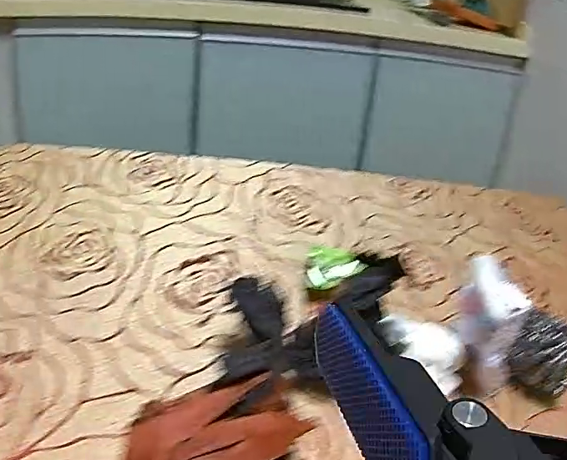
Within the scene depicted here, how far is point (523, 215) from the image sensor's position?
20.34 inches

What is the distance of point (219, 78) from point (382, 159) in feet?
1.314

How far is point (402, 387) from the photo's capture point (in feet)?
0.304

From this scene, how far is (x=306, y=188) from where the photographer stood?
0.496 m

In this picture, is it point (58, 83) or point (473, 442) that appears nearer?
point (473, 442)

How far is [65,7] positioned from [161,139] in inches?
12.75

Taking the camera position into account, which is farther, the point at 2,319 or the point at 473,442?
the point at 2,319

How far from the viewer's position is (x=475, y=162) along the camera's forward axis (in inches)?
45.92

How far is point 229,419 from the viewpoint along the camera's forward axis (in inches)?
7.62

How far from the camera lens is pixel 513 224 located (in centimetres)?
49.8

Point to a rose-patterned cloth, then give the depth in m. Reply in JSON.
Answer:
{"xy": [56, 255], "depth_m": 0.346}

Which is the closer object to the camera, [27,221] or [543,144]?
[27,221]

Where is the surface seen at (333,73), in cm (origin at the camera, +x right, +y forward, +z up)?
(10.9, 99.3, 30.5)

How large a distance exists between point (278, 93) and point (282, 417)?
858 millimetres

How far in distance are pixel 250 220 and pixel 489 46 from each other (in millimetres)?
861

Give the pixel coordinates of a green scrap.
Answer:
(331, 268)

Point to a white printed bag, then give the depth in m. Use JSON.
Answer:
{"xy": [486, 310], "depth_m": 0.268}

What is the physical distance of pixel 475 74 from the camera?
1.050m

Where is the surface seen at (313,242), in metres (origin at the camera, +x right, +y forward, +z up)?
(0.025, 0.417, -0.010)

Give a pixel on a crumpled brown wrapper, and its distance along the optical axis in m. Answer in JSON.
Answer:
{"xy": [206, 443], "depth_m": 0.183}

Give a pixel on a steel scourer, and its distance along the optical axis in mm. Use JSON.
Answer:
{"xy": [544, 356], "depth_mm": 284}

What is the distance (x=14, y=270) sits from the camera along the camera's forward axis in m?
0.321
